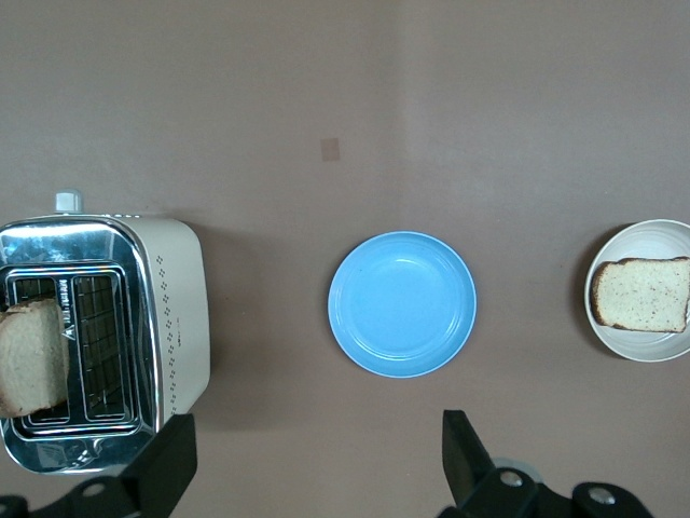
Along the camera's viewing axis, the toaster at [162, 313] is 0.410 meters out.
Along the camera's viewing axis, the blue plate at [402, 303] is 0.572 meters out.
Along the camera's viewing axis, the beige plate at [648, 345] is 0.582 meters out.
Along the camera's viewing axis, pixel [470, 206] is 0.570 meters out.
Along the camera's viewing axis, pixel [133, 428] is 0.400 meters out.
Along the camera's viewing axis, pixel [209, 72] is 0.540 meters out.
